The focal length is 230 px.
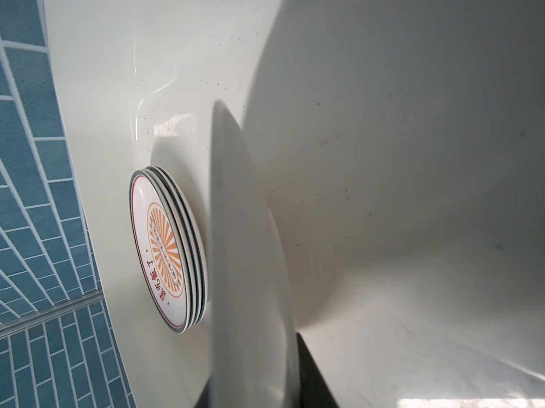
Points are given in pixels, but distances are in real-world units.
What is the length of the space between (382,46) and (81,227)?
656 mm

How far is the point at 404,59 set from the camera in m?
0.083

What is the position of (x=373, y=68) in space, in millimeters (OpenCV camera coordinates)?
(37, -48, 91)

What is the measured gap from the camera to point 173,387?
0.237m

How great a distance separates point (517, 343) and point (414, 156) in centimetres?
6.4

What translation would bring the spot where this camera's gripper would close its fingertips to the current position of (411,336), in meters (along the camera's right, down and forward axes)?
(0.064, -0.001, 0.006)

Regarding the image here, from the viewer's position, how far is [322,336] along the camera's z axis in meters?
0.137

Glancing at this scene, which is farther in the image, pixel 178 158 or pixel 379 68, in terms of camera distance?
pixel 178 158

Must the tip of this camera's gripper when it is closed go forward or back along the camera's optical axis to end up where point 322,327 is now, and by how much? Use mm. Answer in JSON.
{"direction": "forward", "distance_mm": 42}

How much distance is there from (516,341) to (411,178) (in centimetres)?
5.7

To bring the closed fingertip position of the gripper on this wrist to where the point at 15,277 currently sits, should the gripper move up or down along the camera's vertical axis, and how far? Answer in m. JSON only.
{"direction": "down", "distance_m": 0.113}

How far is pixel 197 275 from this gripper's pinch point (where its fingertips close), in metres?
0.114

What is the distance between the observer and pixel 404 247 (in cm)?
9.4

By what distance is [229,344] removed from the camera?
0.087 metres

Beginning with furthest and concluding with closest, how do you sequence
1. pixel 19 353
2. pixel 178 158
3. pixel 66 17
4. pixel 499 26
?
1. pixel 19 353
2. pixel 178 158
3. pixel 66 17
4. pixel 499 26

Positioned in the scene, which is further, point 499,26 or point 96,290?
point 96,290

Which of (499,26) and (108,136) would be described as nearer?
(499,26)

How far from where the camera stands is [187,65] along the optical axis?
0.163 meters

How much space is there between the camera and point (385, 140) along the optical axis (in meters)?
0.091

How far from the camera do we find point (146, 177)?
21.0 centimetres

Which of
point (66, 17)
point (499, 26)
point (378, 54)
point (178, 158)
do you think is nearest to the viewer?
point (499, 26)

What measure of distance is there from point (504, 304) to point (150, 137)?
30.7 cm

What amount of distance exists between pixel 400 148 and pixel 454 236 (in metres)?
0.033

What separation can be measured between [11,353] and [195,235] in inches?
37.24

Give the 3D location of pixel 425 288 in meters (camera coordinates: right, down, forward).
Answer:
(0.059, 0.031, 0.092)

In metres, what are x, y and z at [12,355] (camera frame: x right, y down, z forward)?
(-0.793, 0.430, 0.633)

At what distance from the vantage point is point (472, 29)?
0.233ft
